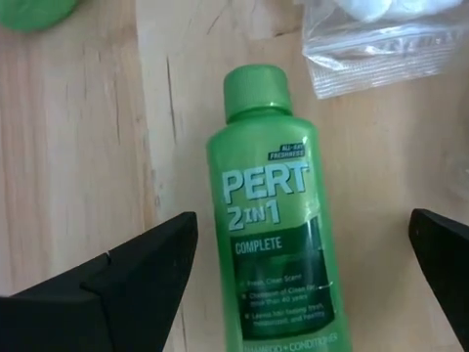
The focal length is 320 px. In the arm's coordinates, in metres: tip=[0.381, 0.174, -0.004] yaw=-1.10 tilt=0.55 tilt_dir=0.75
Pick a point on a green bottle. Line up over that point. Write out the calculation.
Green bottle: pixel (275, 220)
Where the gripper would land: (311, 227)
Error right in the image ≈ -0.008 m
Error up in the image ≈ 0.002 m
Image right, in the arm's axes = (cos(yaw), sin(yaw)) = (cos(-1.10), sin(-1.10)) = (0.454, -0.891)
Image up, in the arm's axes = (-sin(yaw), cos(yaw)) = (0.891, 0.454)
Move = error right × image right + error up × image up = -0.008 × (0.454, -0.891) + 0.002 × (0.891, 0.454) = (-0.002, 0.008) m
Target = tip + move = (0.381, 0.174) + (-0.002, 0.008) = (0.379, 0.182) m
Length of the move = √((-0.002)² + 0.008²) = 0.008 m
Lined up before moving (within 0.02 m)? 0.008 < 0.02, so yes
